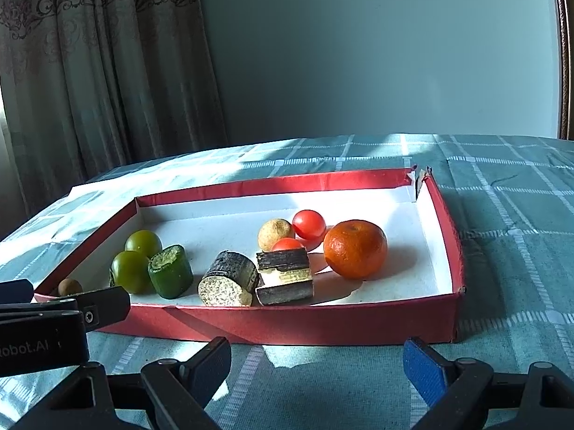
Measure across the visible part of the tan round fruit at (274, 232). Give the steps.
Physical span ≈ 3.1 cm
Endpoints: (257, 243), (291, 223)
Apparent span = √((291 − 257)² + (243 − 223)²) = 39 px
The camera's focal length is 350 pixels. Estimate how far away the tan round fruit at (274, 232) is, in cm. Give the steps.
Depth = focal length × physical span ÷ apparent span = 350 × 3.1 ÷ 39 = 27.8 cm
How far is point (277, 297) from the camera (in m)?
0.215
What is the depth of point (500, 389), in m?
0.083
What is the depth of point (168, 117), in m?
1.116
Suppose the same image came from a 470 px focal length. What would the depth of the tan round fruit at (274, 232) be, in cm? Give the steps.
Depth = focal length × physical span ÷ apparent span = 470 × 3.1 ÷ 39 = 37.4 cm
